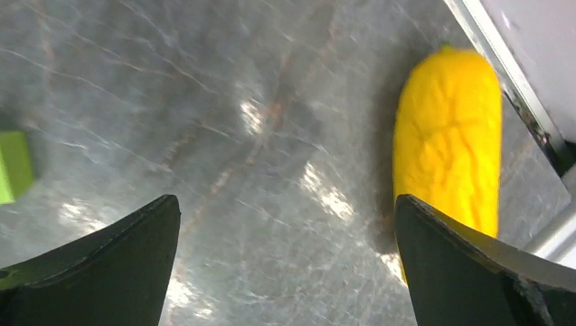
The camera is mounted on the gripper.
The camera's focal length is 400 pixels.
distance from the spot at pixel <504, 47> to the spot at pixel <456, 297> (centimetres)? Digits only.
22.7
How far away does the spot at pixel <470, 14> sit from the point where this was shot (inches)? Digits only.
8.7
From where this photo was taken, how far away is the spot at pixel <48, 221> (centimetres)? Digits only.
18.2
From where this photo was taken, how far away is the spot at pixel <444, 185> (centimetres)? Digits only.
17.4
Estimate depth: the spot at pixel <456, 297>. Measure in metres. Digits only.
0.095
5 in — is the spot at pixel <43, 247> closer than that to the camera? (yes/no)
No.
